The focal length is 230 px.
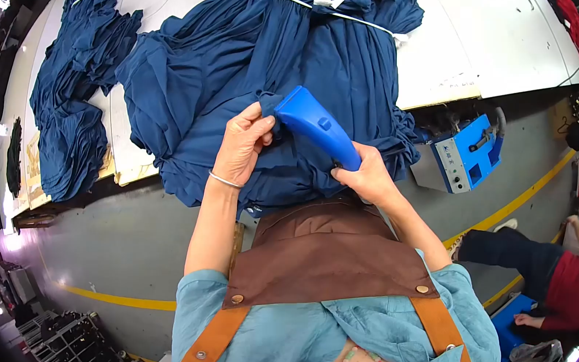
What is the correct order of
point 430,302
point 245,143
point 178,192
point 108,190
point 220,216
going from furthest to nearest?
point 108,190 → point 178,192 → point 220,216 → point 245,143 → point 430,302

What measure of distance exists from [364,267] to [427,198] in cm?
143.0

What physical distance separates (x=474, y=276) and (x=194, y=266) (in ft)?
6.581

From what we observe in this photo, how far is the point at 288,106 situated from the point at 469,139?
0.904 m

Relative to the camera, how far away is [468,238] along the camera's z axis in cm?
120.1

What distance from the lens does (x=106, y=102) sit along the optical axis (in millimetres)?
554

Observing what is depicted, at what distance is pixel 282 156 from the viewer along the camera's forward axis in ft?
1.276

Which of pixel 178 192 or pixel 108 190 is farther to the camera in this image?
pixel 108 190

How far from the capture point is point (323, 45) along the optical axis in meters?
0.424

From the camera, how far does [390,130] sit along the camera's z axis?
0.446 metres

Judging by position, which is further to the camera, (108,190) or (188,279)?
(108,190)

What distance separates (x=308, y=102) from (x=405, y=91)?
14.19 inches

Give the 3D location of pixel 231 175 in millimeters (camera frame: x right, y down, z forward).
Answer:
(-83, -7, 318)

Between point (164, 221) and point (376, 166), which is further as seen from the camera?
point (164, 221)

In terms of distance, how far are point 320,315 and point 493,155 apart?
3.618 feet

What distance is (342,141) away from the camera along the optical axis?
0.974 feet

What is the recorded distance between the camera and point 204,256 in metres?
0.334

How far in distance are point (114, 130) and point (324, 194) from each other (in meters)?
0.701

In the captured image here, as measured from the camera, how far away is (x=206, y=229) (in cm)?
33.1

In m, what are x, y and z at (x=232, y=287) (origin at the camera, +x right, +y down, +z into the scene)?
(-0.069, 0.130, 0.245)

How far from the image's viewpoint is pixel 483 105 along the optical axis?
2.431ft

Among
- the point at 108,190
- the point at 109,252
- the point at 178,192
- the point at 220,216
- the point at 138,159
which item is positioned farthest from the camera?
the point at 108,190

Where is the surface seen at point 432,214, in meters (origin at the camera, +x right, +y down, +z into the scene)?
(1.100, 0.283, 1.479)
